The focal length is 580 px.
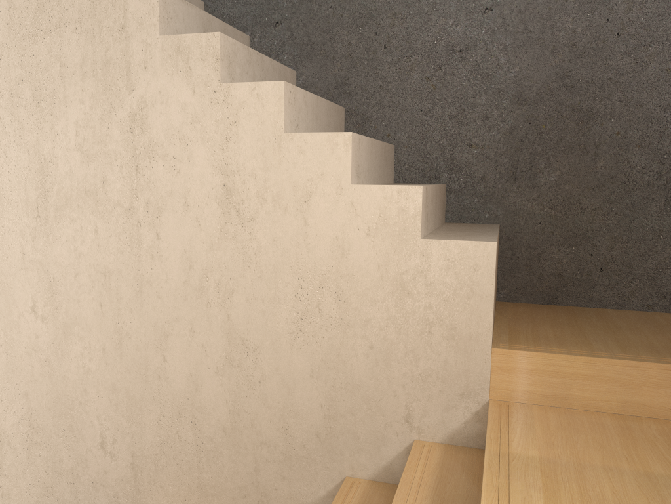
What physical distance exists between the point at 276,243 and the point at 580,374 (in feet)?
3.70

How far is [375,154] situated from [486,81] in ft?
2.21

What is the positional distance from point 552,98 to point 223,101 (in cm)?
144

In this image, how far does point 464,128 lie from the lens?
105 inches

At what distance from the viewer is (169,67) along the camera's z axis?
2176 mm

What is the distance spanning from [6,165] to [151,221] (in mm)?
722

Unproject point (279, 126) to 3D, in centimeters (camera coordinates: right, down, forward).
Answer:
(-20, -45, 208)

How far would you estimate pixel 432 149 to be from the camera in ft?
8.94

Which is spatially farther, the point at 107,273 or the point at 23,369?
the point at 23,369

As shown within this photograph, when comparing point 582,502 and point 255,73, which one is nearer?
point 582,502

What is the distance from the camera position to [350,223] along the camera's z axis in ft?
6.73

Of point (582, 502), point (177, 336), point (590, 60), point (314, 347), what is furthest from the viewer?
point (590, 60)

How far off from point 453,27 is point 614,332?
148cm

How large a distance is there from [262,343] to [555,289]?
1.36 metres

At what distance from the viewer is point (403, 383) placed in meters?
2.06

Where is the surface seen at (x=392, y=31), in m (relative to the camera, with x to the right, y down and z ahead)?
(0.26, -1.03, 2.71)

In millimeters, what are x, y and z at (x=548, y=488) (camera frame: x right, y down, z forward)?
(519, 574, 1413)

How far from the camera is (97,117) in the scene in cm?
229

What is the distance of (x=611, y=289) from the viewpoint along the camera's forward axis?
8.45 feet

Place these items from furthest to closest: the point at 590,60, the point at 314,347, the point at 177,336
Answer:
the point at 590,60, the point at 177,336, the point at 314,347

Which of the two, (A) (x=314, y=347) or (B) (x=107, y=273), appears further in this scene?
(B) (x=107, y=273)

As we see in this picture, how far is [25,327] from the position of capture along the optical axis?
251 cm

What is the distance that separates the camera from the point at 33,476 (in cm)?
260
